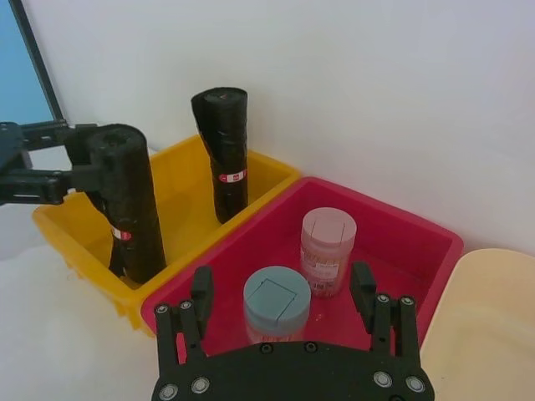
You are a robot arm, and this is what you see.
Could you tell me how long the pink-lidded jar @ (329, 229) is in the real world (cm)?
8.6 cm

